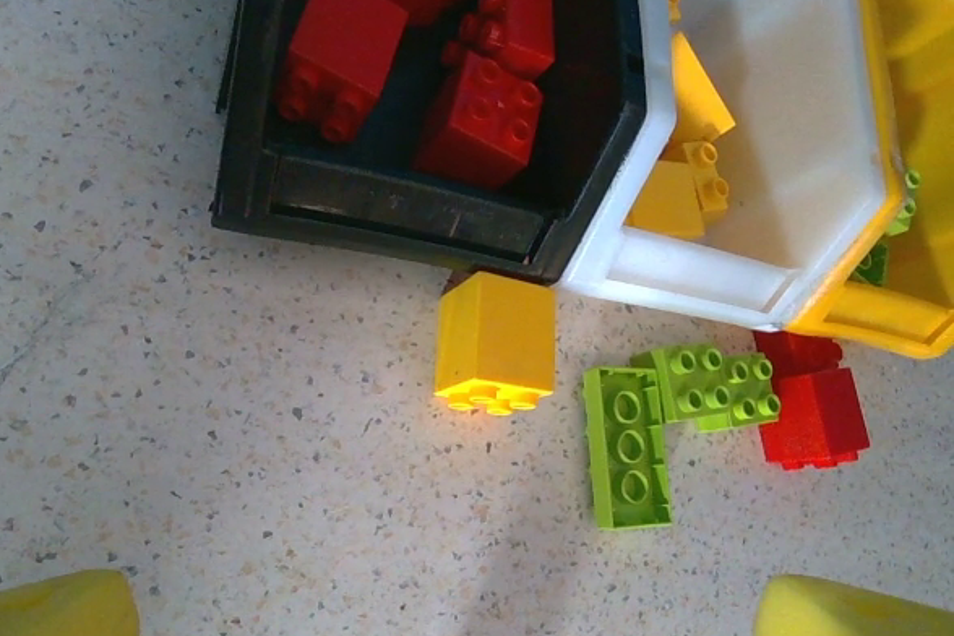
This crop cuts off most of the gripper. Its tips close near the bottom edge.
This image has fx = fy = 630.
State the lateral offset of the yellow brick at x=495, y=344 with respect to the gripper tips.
right 1.7 centimetres
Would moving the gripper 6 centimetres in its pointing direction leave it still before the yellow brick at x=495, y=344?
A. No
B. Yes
B. Yes
